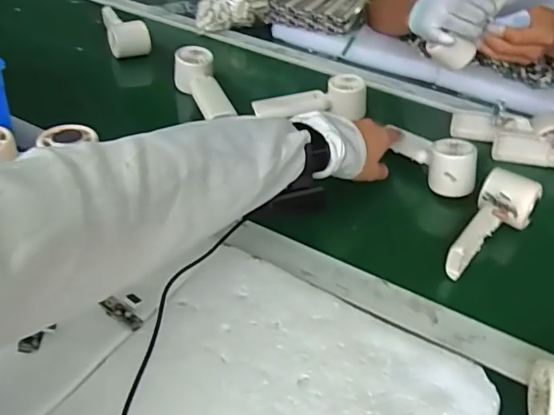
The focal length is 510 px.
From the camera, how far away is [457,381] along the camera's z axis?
40.3cm

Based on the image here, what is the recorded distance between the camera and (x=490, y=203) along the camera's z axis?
1.694ft

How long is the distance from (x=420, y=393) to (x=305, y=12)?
720 millimetres

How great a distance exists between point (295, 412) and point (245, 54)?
0.707 m

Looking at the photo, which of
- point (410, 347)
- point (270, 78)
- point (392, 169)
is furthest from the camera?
point (270, 78)

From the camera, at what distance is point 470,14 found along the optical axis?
25.66 inches

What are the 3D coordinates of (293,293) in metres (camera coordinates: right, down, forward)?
(0.017, 0.075, 0.468)

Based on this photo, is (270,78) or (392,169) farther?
(270,78)

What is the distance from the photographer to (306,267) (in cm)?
49.7

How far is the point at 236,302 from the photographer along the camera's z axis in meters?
0.457

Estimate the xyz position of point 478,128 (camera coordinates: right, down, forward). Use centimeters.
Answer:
(29.7, -11.7, 70.4)

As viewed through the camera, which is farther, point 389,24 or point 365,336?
point 389,24

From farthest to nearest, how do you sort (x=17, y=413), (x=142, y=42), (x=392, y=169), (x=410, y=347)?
(x=142, y=42), (x=392, y=169), (x=410, y=347), (x=17, y=413)

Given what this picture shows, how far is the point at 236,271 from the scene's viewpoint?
1.570 ft

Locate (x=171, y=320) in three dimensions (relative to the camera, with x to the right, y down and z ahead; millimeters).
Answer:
(-82, 89, 438)

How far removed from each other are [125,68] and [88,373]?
0.580 meters

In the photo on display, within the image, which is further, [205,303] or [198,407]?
[205,303]

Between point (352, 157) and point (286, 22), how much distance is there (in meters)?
0.503

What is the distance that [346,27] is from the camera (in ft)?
2.984

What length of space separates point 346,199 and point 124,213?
387 millimetres

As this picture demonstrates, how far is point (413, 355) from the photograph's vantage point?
424 mm

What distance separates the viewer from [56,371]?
0.403m

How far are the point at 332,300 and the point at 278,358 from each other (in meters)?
0.080
